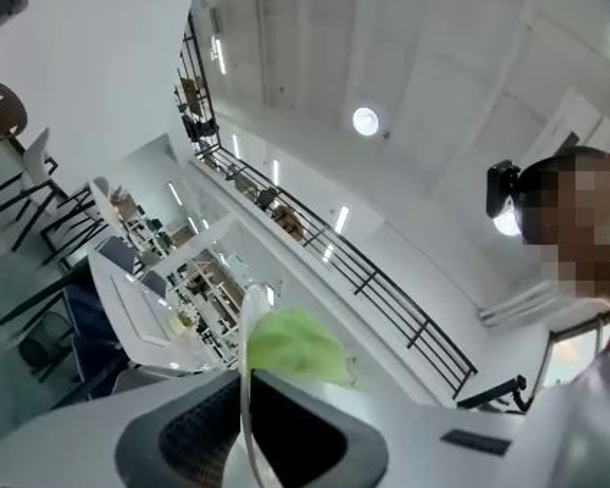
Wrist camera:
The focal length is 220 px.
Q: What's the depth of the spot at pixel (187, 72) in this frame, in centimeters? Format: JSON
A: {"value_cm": 367.8}
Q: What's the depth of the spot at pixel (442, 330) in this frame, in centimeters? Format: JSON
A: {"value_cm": 362.4}
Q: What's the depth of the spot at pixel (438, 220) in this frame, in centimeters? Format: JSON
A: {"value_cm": 473.0}
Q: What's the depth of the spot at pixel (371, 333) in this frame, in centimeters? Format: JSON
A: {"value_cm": 330.8}
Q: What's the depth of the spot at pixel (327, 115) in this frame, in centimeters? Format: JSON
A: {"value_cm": 550.1}
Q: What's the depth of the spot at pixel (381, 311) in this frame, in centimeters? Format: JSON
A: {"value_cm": 363.1}
